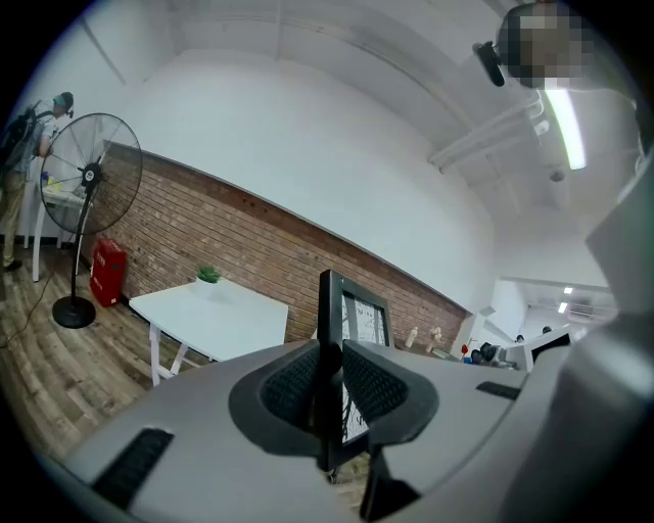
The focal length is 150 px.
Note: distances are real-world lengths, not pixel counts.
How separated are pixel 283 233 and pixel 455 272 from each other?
194.6 centimetres

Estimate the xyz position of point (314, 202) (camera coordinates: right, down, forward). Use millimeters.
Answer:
(-114, -450, 1101)

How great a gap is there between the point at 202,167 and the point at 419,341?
2.795 m

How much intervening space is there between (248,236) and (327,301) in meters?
1.196

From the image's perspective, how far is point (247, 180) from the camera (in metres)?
0.967

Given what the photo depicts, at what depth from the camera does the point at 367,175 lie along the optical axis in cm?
120.2

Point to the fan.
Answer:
[91,175]

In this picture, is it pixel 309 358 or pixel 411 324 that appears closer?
pixel 309 358

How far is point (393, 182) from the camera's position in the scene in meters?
1.273

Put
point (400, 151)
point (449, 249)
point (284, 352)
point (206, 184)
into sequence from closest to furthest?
point (284, 352), point (206, 184), point (400, 151), point (449, 249)

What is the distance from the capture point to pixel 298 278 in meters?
1.228

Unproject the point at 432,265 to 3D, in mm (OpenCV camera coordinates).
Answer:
(1080, 21, 1442)

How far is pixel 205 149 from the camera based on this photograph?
853 millimetres

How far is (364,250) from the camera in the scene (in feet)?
4.124

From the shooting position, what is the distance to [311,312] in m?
1.264

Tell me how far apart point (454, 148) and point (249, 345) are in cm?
225.1

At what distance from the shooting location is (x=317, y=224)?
1.126 m

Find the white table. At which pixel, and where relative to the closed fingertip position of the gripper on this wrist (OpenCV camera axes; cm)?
(209, 318), offset (-50.2, 17.5, 41.5)

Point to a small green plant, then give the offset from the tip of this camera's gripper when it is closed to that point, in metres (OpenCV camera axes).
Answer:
[206, 275], offset (-0.587, 0.004, 0.507)
